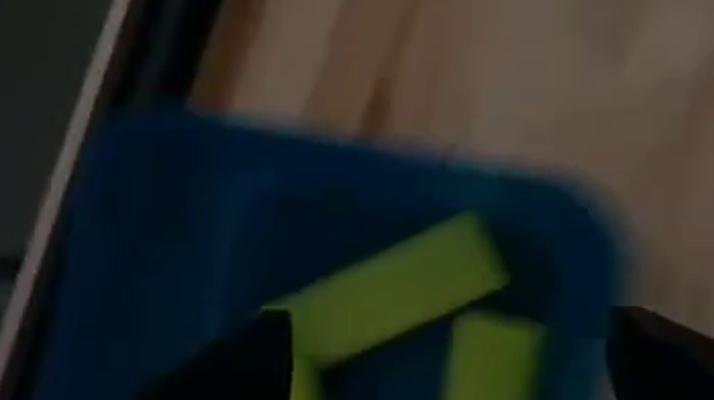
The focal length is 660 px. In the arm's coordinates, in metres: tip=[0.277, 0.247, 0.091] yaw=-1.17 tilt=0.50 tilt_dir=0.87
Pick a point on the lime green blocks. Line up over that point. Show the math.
Lime green blocks: pixel (396, 286)
Spot straight below the gripper: (491, 321)
Error right in the picture: about -0.027 m
Error up in the picture: about 0.008 m
Picture right, in the arm's axes = (cos(yaw), sin(yaw)) = (cos(-1.17), sin(-1.17)) = (0.390, -0.921)
Picture up, in the arm's axes = (-sin(yaw), cos(yaw)) = (0.921, 0.390)
Move = error right * picture right + error up * picture up = -0.027 * (0.390, -0.921) + 0.008 * (0.921, 0.390) = (-0.003, 0.028) m
Goal = tip + move = (0.277, 0.247) + (-0.003, 0.028) = (0.274, 0.275) m
Distance to move = sqrt((-0.003)^2 + 0.028^2) = 0.028 m
Lined up before the move (within 0.02 m)? 0.028 >= 0.02, so no
